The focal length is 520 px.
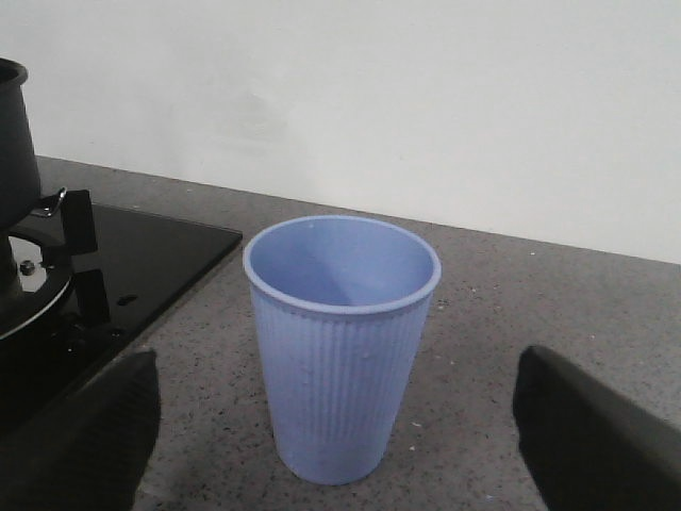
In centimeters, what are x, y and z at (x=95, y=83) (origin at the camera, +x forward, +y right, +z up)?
(54.7, -25.9, 16.7)

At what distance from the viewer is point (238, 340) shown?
1.097 ft

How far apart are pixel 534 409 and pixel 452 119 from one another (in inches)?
15.52

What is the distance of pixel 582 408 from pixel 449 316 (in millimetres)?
288

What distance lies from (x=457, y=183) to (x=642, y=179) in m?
0.153

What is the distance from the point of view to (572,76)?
1.405 ft

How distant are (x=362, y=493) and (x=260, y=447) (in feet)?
0.181

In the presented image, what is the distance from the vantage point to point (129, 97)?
54.4 centimetres

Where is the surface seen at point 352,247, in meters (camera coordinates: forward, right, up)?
(0.255, 0.004, -0.002)

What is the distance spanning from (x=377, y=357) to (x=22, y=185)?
0.827ft

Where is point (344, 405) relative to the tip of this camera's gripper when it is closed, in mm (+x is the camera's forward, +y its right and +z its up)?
(94, -1, -33)

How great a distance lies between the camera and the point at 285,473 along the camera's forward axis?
0.249m

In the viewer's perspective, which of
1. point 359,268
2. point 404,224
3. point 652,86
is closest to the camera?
point 359,268

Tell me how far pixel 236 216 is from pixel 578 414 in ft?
1.419

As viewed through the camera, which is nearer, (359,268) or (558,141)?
(359,268)

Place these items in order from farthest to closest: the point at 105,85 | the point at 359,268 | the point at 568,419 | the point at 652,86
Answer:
the point at 105,85 > the point at 652,86 > the point at 359,268 > the point at 568,419

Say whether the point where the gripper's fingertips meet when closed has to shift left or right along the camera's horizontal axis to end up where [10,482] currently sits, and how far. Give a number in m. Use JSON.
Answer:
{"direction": "left", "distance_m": 0.043}

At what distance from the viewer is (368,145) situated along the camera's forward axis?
0.498m

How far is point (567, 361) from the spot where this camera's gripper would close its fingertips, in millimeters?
46

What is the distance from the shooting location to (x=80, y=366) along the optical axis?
294 millimetres

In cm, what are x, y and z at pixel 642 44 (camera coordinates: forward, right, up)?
(40.6, 23.0, 15.5)

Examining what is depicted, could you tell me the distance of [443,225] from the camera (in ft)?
1.658

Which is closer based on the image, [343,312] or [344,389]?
[343,312]

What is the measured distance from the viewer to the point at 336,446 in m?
0.227

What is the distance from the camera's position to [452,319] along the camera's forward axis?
370 millimetres

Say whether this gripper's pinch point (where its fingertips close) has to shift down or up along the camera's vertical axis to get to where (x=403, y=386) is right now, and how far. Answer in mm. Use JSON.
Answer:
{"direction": "down", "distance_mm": 31}

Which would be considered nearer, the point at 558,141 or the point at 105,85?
the point at 558,141
